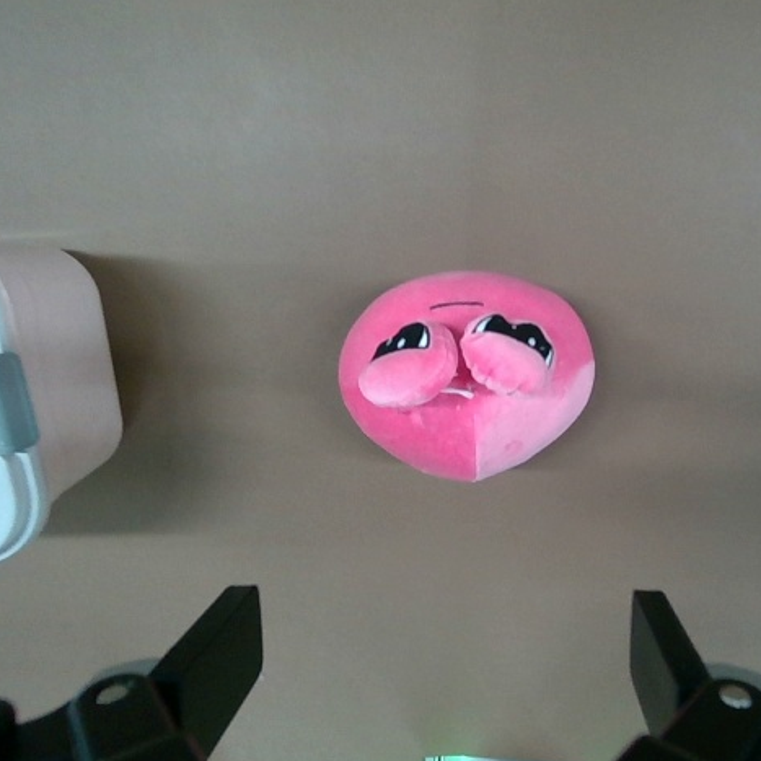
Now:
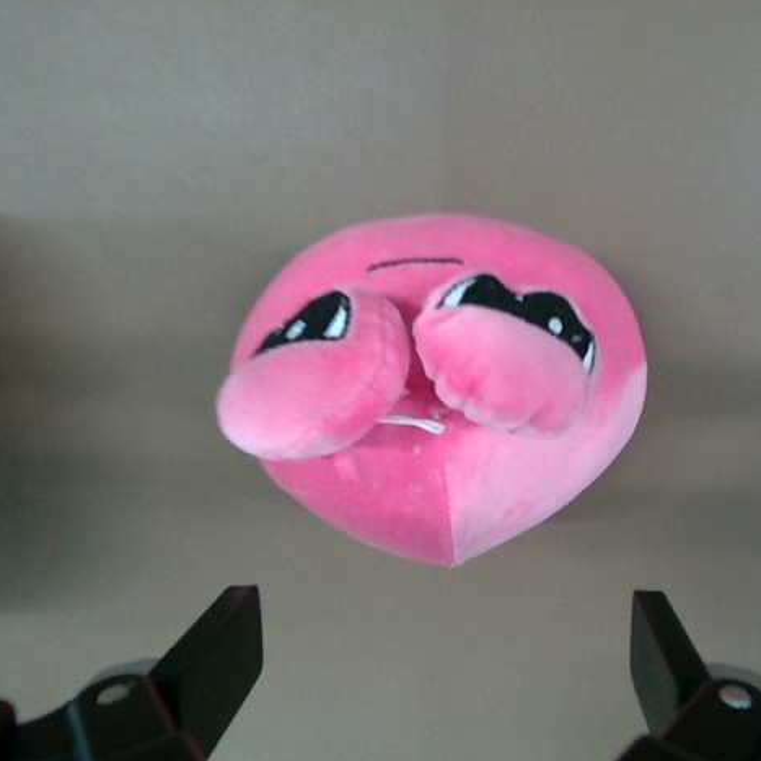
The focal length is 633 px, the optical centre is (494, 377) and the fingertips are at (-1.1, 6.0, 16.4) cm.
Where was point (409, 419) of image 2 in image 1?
[456, 389]
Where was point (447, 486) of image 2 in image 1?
[474, 428]
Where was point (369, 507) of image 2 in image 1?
[428, 442]
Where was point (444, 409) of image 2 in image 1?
[474, 385]
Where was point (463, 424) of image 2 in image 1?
[484, 393]
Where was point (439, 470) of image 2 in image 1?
[470, 418]
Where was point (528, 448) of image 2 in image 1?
[519, 408]
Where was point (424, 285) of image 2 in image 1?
[464, 319]
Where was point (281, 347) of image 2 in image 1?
[395, 351]
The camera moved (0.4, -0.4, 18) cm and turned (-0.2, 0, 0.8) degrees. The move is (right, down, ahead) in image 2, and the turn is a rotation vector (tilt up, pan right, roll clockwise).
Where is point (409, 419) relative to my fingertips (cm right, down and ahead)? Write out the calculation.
Match in image 1: (456, 389)
Lens distortion: small
Without the rotation = (456, 389) rotated by (0.2, 0, -0.8) degrees = (456, 387)
Parallax in x = 456 - 409 = 47 px
Pixels from centre = 456 - 494 = -38 px
Depth = (focal length · move right - pixels from centre · move ahead) / parallax = (633 · 0.4 - (-38) · 18) / 47 = (253.2 - (-684)) / 47 = 937.2 / 47 = 19.9 cm
Right of the camera = (x - centre x) · depth / focal length = (409 - 494) · 19.9 / 633 = -2.7 cm
Down from the camera = (y - centre y) · depth / focal length = (419 - 377) · 19.9 / 633 = 1.3 cm
Offset = (right, down, depth) - fingertips = (-2.7, 1.3, 19.9) - (-1.1, 6.0, 16.4) = (-1.6, -4.7, 3.5) cm
Between the fingers? no
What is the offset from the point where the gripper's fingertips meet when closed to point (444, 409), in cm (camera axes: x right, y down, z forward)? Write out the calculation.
Match in image 1: (474, 385)
Lens distortion: small
Without the rotation = (474, 385) rotated by (0.2, 0, -0.8) degrees = (474, 383)
Parallax in x = 474 - 444 = 30 px
Pixels from centre = 474 - 494 = -20 px
Depth = (focal length · move right - pixels from centre · move ahead) / parallax = (633 · 0.4 - (-20) · 18) / 30 = (253.2 - (-360)) / 30 = 613.2 / 30 = 20.4 cm
Right of the camera = (x - centre x) · depth / focal length = (444 - 494) · 20.4 / 633 = -1.6 cm
Down from the camera = (y - centre y) · depth / focal length = (409 - 377) · 20.4 / 633 = 1.0 cm
Offset = (right, down, depth) - fingertips = (-1.6, 1.0, 20.4) - (-1.1, 6.0, 16.4) = (-0.5, -5.0, 4.0) cm
Between the fingers? no
